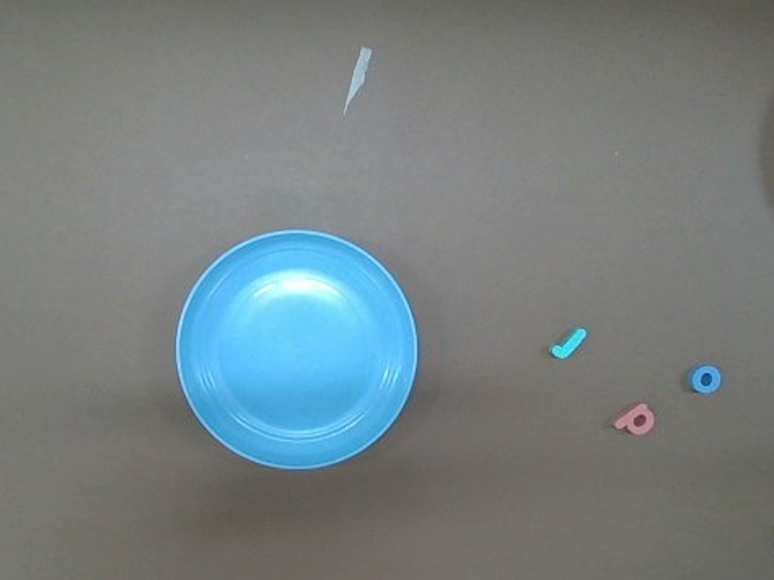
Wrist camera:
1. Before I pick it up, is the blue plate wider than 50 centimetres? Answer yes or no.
No.
